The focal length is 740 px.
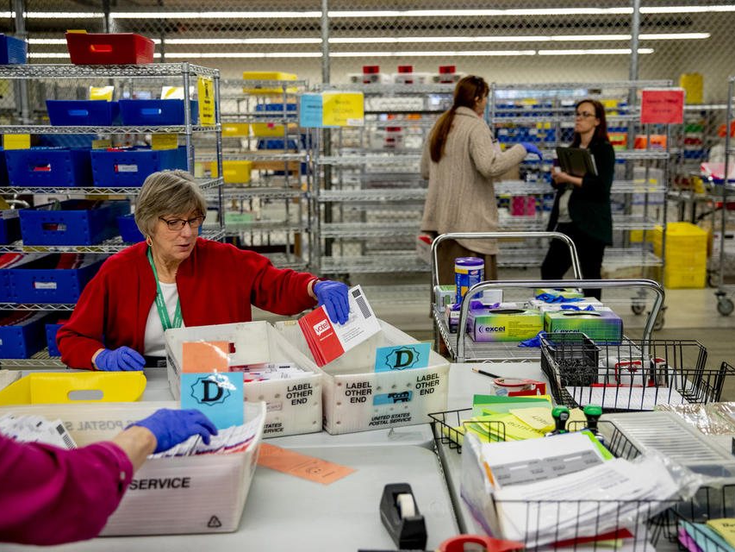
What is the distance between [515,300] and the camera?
303 cm

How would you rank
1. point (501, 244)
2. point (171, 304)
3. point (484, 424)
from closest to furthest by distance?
1. point (484, 424)
2. point (171, 304)
3. point (501, 244)

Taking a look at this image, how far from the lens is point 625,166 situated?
7025 mm

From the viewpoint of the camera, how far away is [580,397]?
2.07 m

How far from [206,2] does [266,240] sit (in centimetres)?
482

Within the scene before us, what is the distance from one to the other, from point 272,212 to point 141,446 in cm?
606

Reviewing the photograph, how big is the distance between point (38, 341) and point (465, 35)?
38.9 ft

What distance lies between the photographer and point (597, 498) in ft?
4.41

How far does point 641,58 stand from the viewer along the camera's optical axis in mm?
16066

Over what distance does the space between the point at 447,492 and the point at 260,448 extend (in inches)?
19.4

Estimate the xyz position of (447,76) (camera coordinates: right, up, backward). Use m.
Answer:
(0.75, 1.87, -6.96)

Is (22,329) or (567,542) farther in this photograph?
(22,329)

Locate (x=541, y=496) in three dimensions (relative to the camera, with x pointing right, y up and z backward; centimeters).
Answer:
(32, -40, -136)

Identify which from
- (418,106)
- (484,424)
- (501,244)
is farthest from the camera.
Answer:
(418,106)

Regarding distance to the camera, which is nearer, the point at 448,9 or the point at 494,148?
the point at 494,148

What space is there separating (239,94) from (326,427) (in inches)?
259

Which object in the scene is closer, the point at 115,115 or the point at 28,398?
the point at 28,398

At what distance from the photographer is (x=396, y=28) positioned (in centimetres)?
1416

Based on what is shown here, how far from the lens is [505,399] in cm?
202

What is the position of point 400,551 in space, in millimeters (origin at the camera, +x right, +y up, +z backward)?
(58, -488, -1315)

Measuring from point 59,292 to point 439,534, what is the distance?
3.38m

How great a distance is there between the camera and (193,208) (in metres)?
2.57

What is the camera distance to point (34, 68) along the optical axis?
13.8ft
